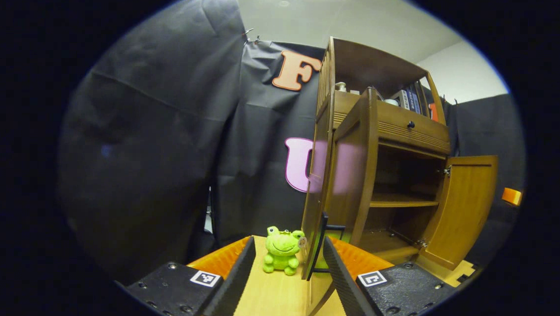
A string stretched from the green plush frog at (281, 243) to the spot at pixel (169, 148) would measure 46.6 centimetres.
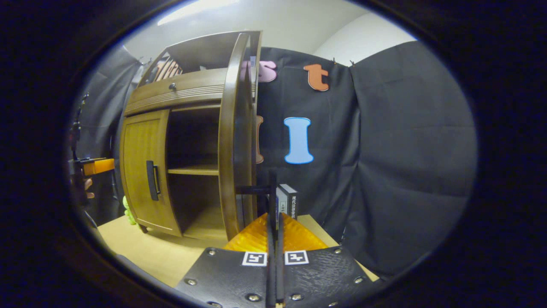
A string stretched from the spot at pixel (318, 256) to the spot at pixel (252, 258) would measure 3.7 centimetres.
